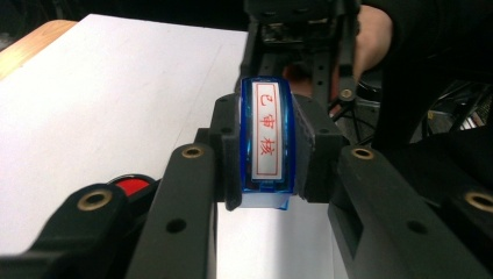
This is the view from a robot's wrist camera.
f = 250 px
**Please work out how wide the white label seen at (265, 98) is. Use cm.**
Best guess: 1.2 cm.

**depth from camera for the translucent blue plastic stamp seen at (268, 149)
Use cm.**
That's 10.1 cm.

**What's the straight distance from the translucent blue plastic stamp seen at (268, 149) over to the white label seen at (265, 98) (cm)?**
They're about 2.2 cm apart.

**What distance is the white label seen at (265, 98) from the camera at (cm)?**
It's roughly 10.6 cm from the lens.

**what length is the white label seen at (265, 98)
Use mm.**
It comes to about 41 mm.

